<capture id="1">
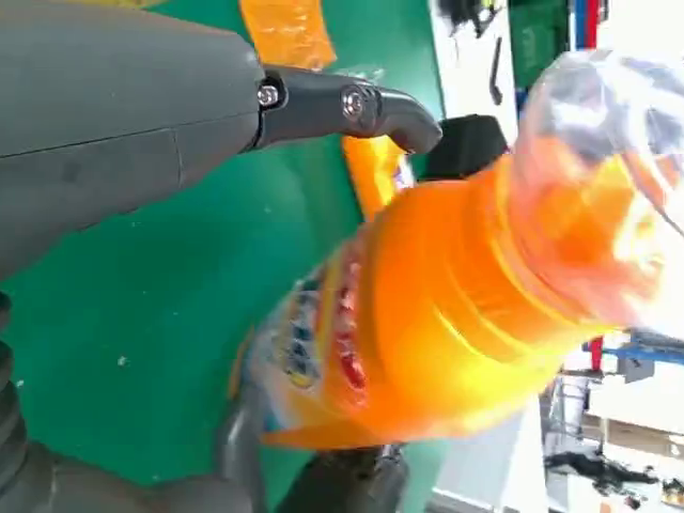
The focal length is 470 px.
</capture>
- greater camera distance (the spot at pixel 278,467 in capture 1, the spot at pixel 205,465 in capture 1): the spot at pixel 278,467 in capture 1
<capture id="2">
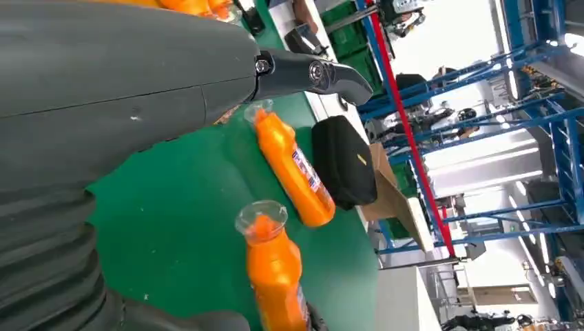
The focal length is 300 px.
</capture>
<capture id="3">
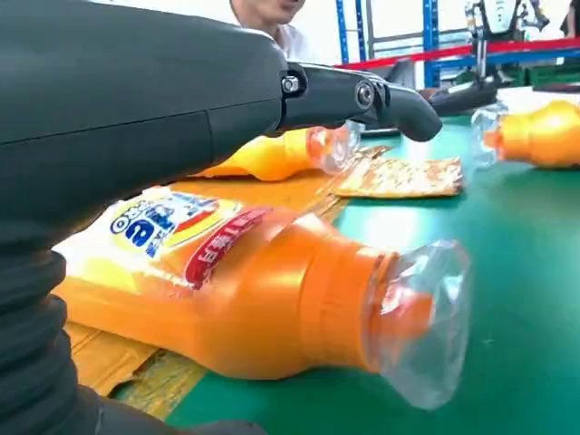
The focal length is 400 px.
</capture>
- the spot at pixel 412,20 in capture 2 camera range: 369.1 centimetres
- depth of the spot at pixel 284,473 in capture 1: 45.1 centimetres
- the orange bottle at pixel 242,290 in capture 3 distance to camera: 14.8 centimetres
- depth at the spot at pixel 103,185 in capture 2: 31.3 centimetres
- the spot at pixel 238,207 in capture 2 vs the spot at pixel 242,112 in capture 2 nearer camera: the spot at pixel 238,207 in capture 2
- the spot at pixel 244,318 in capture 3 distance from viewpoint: 14.6 centimetres
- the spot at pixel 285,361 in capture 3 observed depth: 14.8 centimetres
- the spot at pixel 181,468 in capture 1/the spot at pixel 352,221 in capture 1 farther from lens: the spot at pixel 352,221 in capture 1
